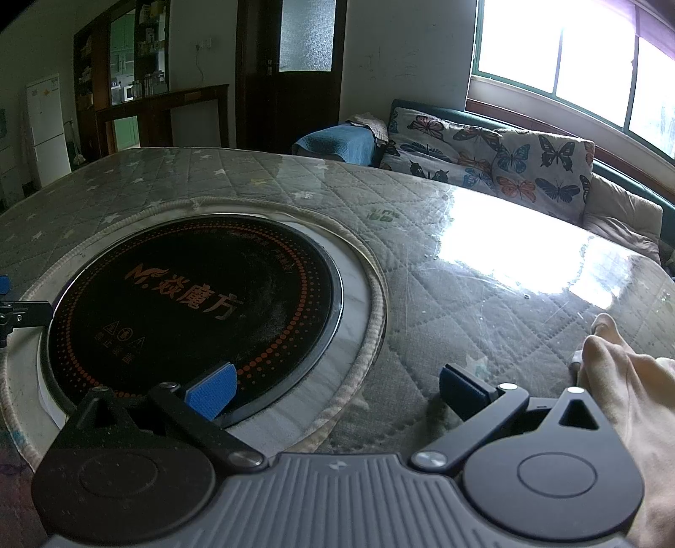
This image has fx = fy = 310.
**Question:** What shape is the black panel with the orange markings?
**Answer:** The black panel is round.

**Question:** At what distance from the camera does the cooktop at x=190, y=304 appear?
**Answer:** 20.0 cm.

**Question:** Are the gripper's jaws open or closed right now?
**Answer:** Open

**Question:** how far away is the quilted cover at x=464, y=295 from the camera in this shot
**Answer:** 21.9 cm.

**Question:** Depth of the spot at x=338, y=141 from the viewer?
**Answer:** 115.7 cm.

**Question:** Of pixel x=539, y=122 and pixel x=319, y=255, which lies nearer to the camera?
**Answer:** Pixel x=319, y=255.

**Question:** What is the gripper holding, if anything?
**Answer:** Nothing

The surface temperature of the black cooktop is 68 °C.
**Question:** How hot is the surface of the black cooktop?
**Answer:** The surface of the black cooktop is at 68 °C.

